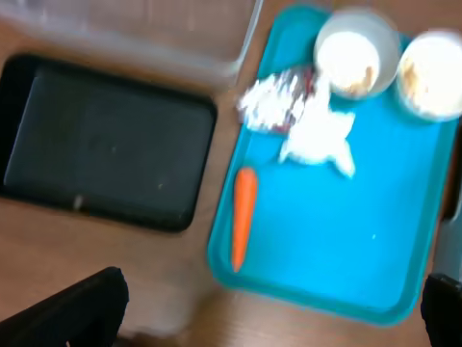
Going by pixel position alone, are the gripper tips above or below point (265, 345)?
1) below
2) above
2
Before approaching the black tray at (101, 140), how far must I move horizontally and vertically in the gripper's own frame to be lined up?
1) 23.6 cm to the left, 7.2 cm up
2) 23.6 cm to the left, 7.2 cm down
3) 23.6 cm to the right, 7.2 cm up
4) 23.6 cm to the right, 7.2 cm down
2
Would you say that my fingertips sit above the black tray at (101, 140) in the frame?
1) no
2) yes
1
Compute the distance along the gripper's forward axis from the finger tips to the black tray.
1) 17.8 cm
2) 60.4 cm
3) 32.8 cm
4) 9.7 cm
3
